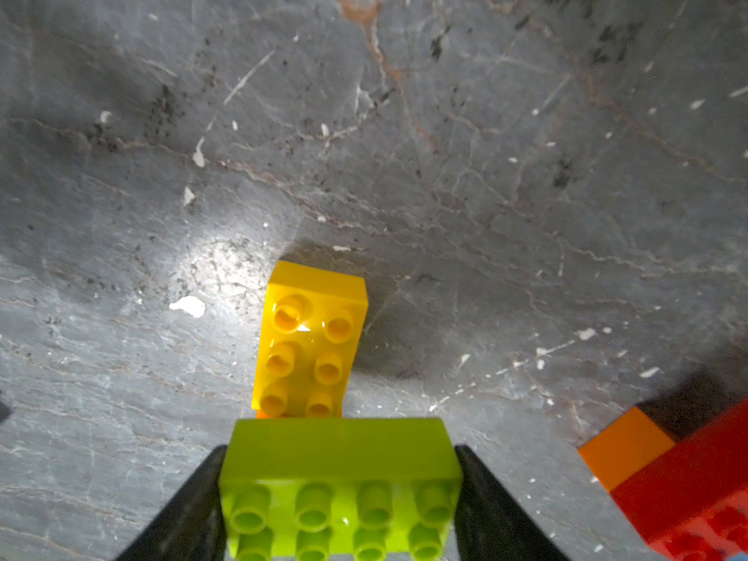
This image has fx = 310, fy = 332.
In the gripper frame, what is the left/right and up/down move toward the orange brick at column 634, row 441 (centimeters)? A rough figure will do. right 12, down 3
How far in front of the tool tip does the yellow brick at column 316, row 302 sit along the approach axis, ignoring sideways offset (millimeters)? 24
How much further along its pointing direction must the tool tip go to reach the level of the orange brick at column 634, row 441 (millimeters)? 30
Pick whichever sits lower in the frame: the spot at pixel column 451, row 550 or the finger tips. the spot at pixel column 451, row 550
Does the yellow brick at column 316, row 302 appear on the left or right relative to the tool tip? left
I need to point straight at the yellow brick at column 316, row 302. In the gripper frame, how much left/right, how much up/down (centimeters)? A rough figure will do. left 1, up 4
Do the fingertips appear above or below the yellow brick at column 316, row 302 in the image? below
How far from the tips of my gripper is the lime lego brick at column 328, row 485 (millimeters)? 12
